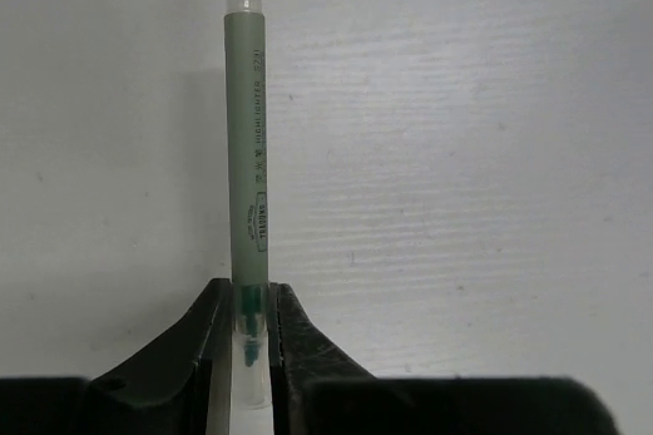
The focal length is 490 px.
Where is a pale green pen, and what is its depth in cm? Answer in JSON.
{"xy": [245, 21], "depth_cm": 13.8}
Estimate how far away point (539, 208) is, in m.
0.186
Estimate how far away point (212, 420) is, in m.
0.091
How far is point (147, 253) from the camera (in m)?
0.183
